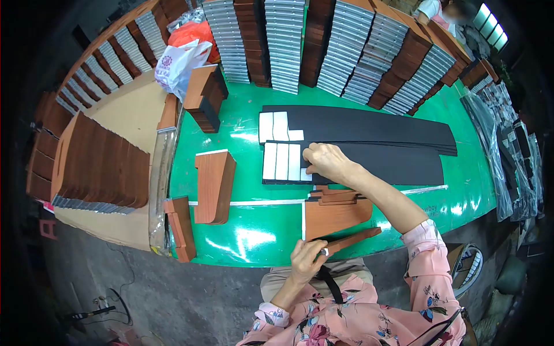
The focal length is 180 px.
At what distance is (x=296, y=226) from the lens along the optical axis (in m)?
0.397

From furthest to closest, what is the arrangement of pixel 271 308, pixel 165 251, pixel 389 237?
pixel 389 237 > pixel 165 251 > pixel 271 308

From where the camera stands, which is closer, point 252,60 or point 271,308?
point 271,308

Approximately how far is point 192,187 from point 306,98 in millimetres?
405

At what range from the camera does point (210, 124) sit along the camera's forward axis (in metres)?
0.417

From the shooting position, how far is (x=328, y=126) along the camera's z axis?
1.459 feet

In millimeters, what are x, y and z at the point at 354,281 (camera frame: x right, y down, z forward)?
(201, 310, 415)

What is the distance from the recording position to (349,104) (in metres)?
0.484

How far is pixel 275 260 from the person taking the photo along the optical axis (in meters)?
0.377

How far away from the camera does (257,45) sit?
1.112ft

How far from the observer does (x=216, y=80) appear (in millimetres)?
412

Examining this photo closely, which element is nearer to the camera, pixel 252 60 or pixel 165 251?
pixel 165 251

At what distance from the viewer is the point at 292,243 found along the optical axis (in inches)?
15.24

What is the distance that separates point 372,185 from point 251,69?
43.1cm

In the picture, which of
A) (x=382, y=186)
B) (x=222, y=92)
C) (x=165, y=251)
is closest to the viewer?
(x=382, y=186)

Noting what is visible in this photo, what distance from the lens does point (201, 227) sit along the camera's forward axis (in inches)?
15.45

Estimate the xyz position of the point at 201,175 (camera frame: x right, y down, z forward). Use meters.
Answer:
(-0.178, 0.003, 0.346)

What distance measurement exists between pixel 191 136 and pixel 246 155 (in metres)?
0.197

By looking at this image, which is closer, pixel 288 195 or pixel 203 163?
pixel 203 163

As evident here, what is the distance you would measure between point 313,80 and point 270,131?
0.210 metres

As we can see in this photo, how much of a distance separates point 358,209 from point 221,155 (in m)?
0.315

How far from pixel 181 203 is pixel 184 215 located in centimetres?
3.1

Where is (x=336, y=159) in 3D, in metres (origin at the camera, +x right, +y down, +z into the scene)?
(0.095, -0.027, 0.323)
